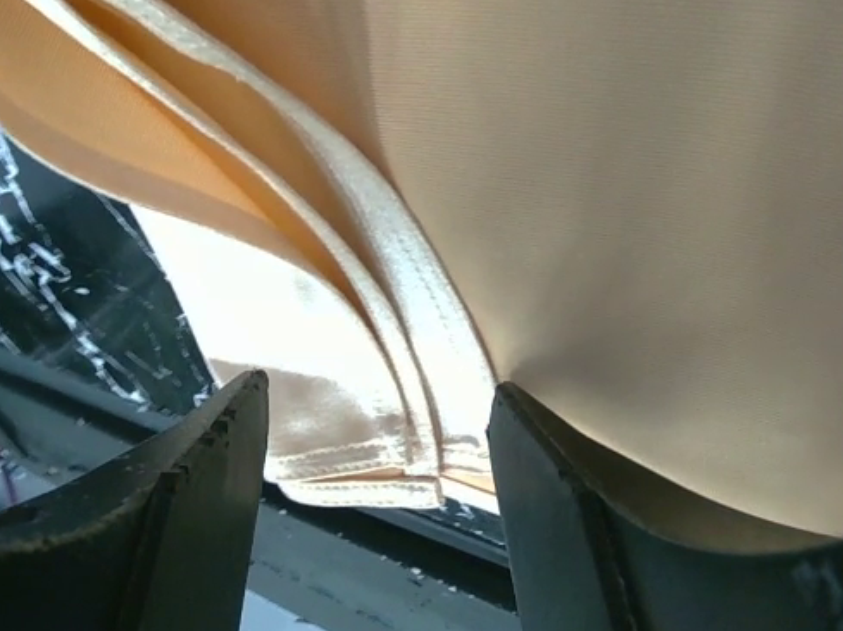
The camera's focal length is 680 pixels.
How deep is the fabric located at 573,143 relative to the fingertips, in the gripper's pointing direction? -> Around 0.5 centimetres forward.
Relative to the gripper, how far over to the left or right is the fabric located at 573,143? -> It's 3.2 centimetres to the right.
